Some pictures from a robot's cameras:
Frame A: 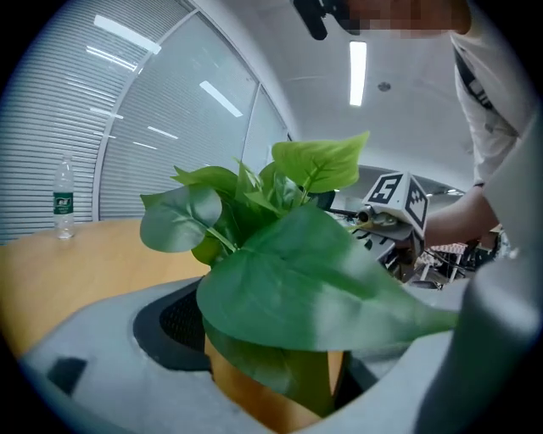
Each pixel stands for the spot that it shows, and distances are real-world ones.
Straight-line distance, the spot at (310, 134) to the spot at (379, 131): 5.5 feet.
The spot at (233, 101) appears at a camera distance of 3.0 feet.
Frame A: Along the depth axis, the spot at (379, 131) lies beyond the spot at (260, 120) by 2.5 feet.
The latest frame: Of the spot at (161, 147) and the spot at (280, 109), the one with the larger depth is the spot at (280, 109).
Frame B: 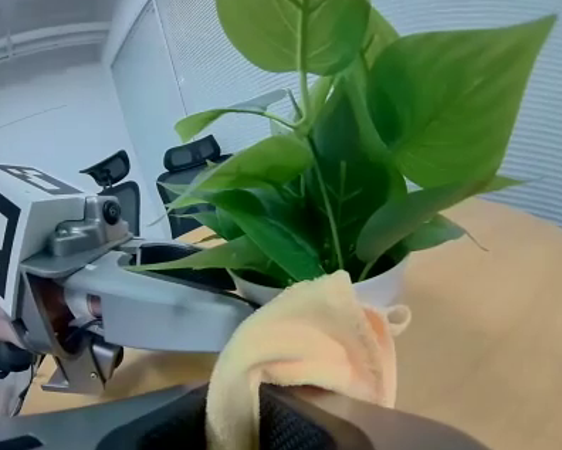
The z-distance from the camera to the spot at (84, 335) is 0.3 feet.
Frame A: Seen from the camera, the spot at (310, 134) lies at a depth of 9.4 feet.
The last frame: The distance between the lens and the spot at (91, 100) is 5.3 feet.
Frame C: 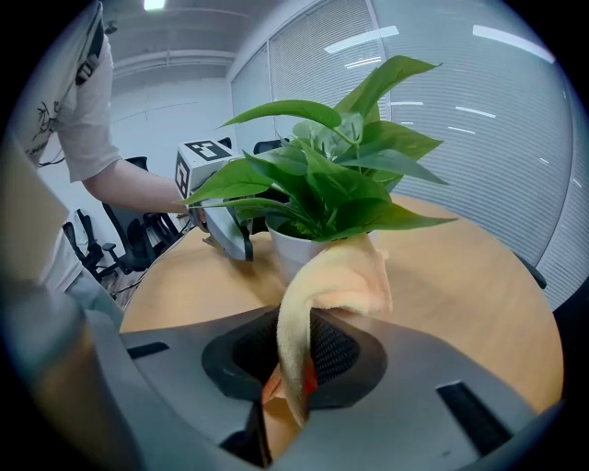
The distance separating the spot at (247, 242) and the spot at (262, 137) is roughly 5.6 feet.
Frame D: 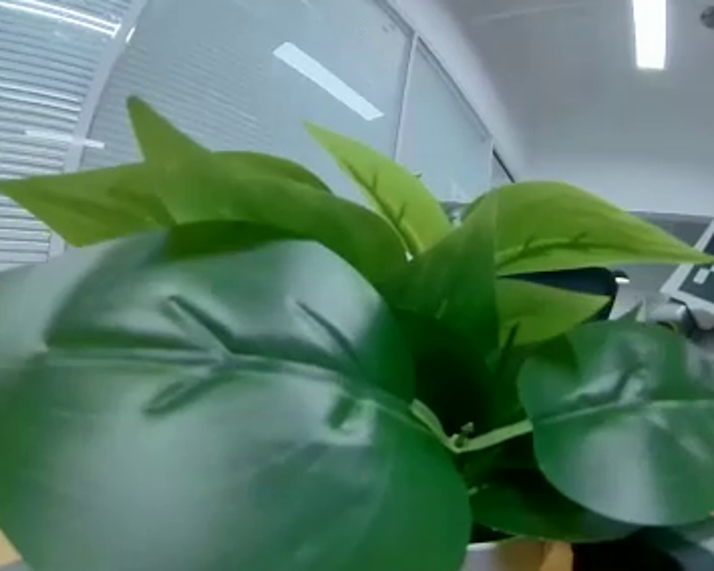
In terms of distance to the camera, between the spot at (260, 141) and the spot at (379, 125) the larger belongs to the spot at (379, 125).
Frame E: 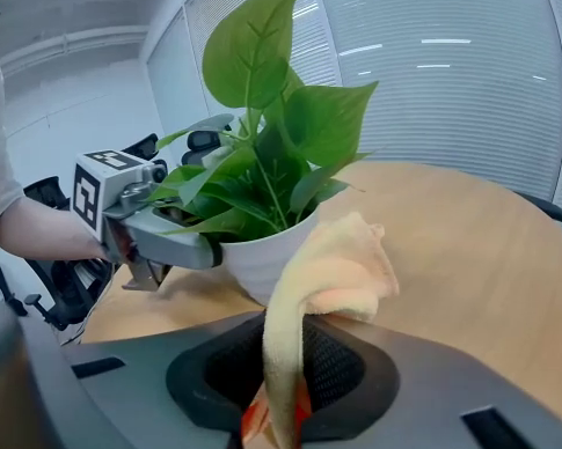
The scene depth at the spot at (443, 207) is 0.9 feet.
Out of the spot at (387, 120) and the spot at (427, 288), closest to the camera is the spot at (427, 288).
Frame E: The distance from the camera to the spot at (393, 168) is 1.7 feet.
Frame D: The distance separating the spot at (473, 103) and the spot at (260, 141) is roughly 5.3 feet.
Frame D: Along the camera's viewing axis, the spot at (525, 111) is 9.0 feet out.
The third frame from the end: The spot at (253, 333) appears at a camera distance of 0.2 feet.
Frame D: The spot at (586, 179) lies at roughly 8.0 feet from the camera.
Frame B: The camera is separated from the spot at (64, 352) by 0.2 feet.
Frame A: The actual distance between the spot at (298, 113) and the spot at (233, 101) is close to 7.3 feet.
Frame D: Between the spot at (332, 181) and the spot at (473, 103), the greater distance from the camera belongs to the spot at (473, 103).
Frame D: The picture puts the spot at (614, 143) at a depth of 7.4 feet.
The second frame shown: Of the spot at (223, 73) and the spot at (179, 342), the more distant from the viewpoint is the spot at (223, 73).
